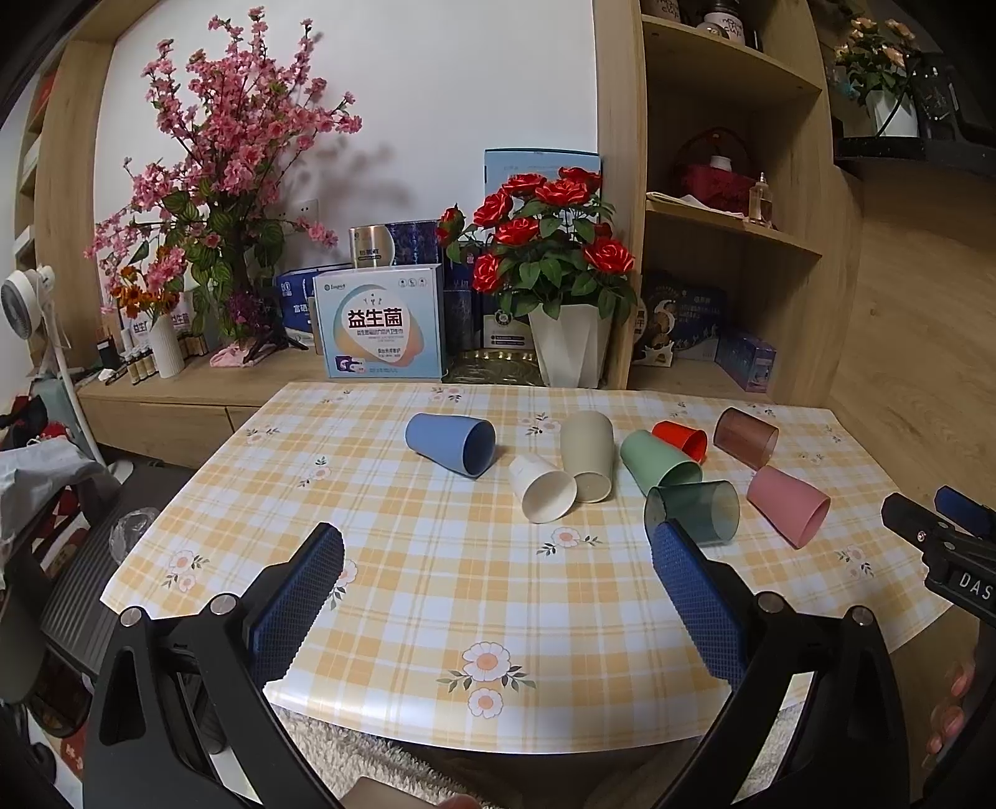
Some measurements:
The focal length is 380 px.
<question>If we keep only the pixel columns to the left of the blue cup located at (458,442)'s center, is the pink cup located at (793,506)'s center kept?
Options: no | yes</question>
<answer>no</answer>
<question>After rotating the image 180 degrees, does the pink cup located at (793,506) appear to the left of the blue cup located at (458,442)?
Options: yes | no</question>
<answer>yes</answer>
